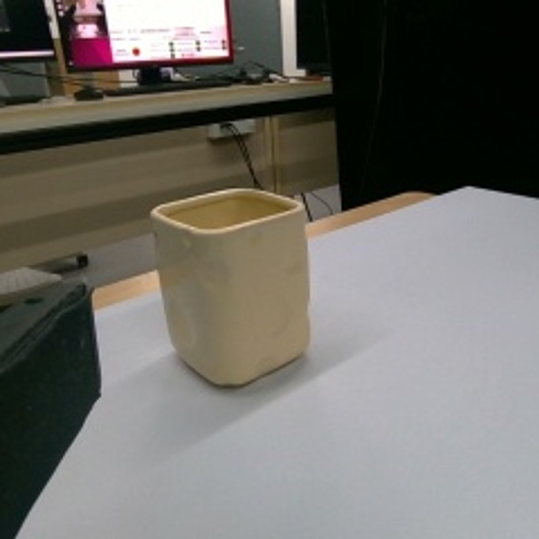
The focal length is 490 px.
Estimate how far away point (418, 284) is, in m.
0.440
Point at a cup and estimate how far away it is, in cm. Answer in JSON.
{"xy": [232, 266], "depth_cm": 27.3}
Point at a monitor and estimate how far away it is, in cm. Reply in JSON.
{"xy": [142, 37], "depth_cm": 171.8}
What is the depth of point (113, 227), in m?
1.522
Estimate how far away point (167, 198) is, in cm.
159.7
